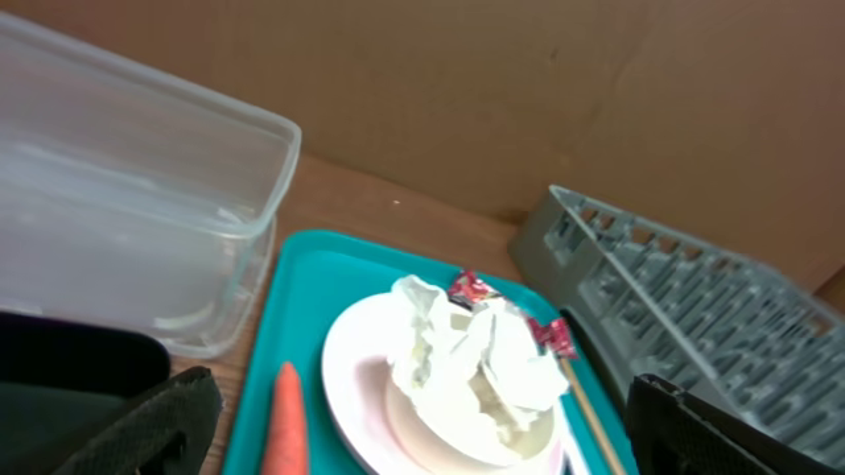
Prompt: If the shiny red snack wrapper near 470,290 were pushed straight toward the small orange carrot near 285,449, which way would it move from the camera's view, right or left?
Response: left

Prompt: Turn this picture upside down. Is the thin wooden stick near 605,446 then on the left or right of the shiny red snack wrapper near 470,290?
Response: left

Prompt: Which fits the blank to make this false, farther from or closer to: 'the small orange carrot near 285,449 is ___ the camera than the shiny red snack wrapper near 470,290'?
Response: farther from

